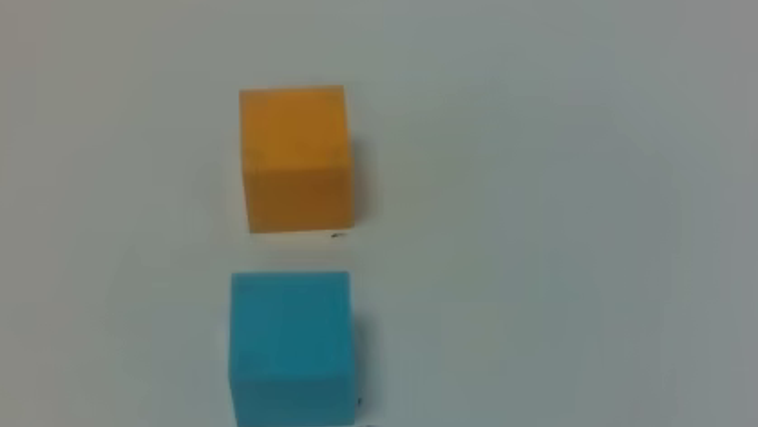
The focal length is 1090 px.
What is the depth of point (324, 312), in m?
0.366
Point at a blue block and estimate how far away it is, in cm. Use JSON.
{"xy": [293, 335], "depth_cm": 36.1}
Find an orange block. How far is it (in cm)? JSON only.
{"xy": [297, 145], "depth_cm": 41.0}
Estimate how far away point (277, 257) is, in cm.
43.1
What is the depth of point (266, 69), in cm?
49.9
